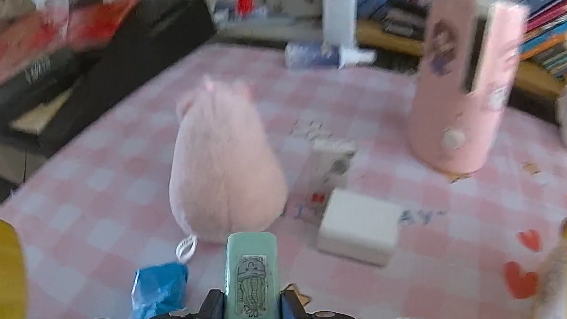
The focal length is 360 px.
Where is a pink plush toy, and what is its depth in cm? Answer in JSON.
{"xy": [221, 177], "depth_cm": 21.6}
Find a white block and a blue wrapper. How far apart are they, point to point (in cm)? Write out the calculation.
White block: at (358, 224), depth ~ 23.0 cm
Blue wrapper: at (158, 293), depth ~ 21.2 cm
Gap across the image ~ 13.3 cm
Depth gap = 23.0 - 21.2 = 1.8 cm
Straight-line distance = sqrt(gap across the image**2 + depth gap**2) = sqrt(13.3**2 + 1.8**2) = 13.4 cm
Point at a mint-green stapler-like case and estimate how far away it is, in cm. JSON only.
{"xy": [250, 303], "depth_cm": 11.8}
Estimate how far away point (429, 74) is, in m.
0.258
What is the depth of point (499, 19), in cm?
18.3
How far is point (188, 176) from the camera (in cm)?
22.3
